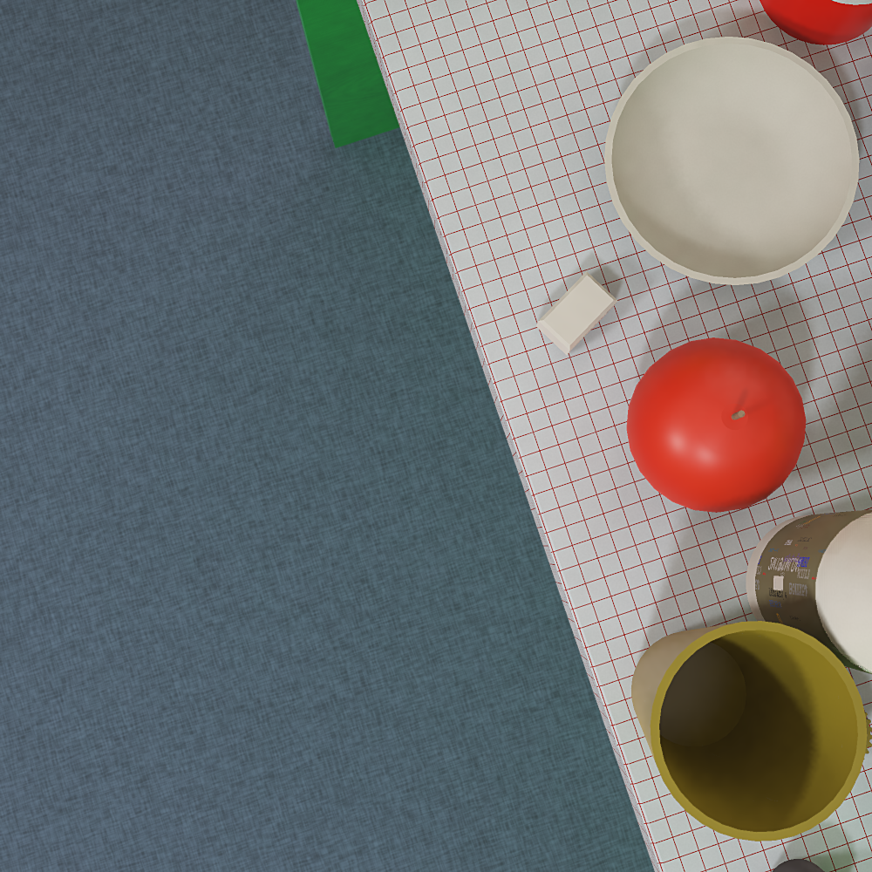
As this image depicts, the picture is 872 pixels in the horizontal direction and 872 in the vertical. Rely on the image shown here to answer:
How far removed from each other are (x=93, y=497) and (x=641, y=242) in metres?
1.024

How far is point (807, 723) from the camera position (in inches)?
17.24

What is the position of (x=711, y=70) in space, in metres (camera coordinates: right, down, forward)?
(0.118, -0.156, 0.515)

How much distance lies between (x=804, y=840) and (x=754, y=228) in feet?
0.846

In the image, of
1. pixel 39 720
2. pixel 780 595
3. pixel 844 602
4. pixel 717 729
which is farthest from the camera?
pixel 39 720

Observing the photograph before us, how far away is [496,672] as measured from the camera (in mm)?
1371

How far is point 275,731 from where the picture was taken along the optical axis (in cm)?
136.5

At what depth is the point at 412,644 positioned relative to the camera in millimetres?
1374

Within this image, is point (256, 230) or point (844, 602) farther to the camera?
point (256, 230)

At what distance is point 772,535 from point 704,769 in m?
0.100

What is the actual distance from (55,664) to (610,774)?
643mm

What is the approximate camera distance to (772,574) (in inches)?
18.52

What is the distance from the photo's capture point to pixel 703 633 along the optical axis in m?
0.408

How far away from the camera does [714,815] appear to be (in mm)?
403

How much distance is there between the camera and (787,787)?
425 millimetres

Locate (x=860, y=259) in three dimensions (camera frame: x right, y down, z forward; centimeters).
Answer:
(18.4, -7.6, 52.1)

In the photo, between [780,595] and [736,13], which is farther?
[736,13]
